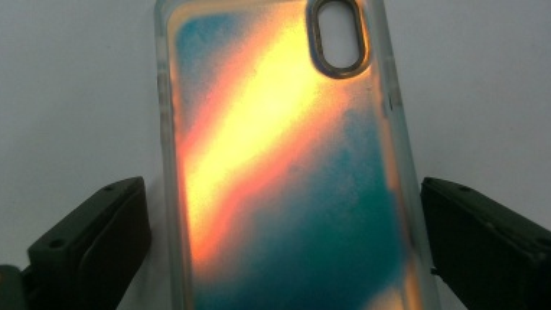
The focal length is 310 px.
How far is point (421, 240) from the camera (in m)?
0.09
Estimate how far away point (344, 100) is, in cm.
10.7
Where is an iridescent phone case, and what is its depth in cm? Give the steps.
Position in the image: (284, 179)
Endpoints: (165, 182), (412, 165)
Apparent size = √((412 - 165)² + (182 - 165)²) = 248 px
Actual size ≈ 8.2 cm
Depth = focal length · actual size / apparent size = 310 · 8.2 / 248 = 10.2 cm
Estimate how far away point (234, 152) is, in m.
0.10
